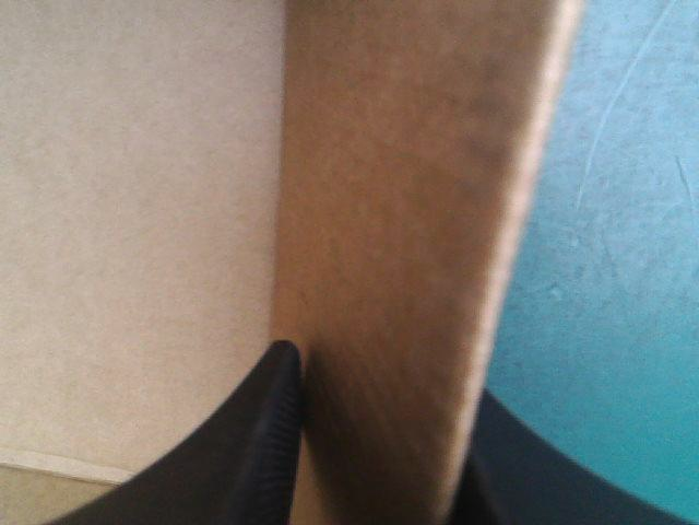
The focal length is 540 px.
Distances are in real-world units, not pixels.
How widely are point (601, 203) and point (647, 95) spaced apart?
31 mm

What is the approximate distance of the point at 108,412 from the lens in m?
0.192

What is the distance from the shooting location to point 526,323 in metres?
0.170

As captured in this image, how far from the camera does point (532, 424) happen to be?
178 millimetres

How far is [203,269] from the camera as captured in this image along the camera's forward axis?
6.87 inches

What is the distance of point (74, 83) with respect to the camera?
0.541ft

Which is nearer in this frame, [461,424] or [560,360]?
[461,424]

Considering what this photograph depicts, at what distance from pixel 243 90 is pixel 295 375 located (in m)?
0.091

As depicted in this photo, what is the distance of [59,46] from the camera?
6.40 inches

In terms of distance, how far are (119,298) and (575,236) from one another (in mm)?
146

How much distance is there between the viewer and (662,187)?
155mm

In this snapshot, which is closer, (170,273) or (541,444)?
(541,444)

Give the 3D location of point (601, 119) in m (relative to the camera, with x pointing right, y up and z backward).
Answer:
(0.071, 0.033, -0.152)

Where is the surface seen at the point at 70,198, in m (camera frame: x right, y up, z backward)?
(-0.089, 0.012, -0.174)

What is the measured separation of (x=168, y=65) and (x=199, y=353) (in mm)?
93

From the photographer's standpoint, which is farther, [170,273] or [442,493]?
[170,273]

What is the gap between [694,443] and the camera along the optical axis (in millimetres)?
174

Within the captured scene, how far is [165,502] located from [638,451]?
0.166m

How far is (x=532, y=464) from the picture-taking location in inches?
2.86

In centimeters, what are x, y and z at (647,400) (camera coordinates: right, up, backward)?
(9.4, -5.2, -17.2)

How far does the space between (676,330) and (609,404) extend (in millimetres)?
31
